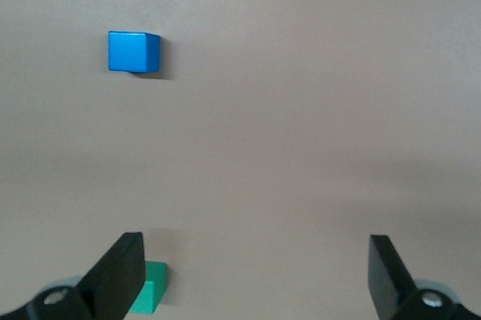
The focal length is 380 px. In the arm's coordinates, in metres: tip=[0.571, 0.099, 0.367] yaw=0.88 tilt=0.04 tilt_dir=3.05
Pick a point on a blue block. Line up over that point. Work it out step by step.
Blue block: at (132, 49)
Going straight down, the gripper lands at: (282, 125)
Error right in the picture ≈ -0.187 m
Error up in the picture ≈ 0.106 m
Picture right, in the arm's axes = (cos(yaw), sin(yaw)) = (cos(0.88), sin(0.88)) = (0.637, 0.771)
Picture up, in the arm's axes = (-sin(yaw), cos(yaw)) = (-0.771, 0.637)
Move = error right × picture right + error up × picture up = -0.187 × (0.637, 0.771) + 0.106 × (-0.771, 0.637) = (-0.201, -0.077) m
Target = tip + move = (0.571, 0.099) + (-0.201, -0.077) = (0.370, 0.022) m
Length of the move = √((-0.201)² + (-0.077)²) = 0.215 m
Lined up to begin with (within 0.02 m)? 0.215 ≥ 0.02, so no
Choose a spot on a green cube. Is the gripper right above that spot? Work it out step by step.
Green cube: at (152, 290)
Going straight down, the gripper lands at: (282, 125)
Error right in the picture ≈ -0.179 m
Error up in the picture ≈ -0.218 m
Picture right, in the arm's axes = (cos(yaw), sin(yaw)) = (cos(0.88), sin(0.88)) = (0.637, 0.771)
Picture up, in the arm's axes = (-sin(yaw), cos(yaw)) = (-0.771, 0.637)
Move = error right × picture right + error up × picture up = -0.179 × (0.637, 0.771) + (-0.218) × (-0.771, 0.637) = (0.054, -0.277) m
Target = tip + move = (0.571, 0.099) + (0.054, -0.277) = (0.625, -0.178) m
Length of the move = √(0.054² + (-0.277)²) = 0.282 m
Lined up (within 0.02 m)? 0.282 ≥ 0.02, so no
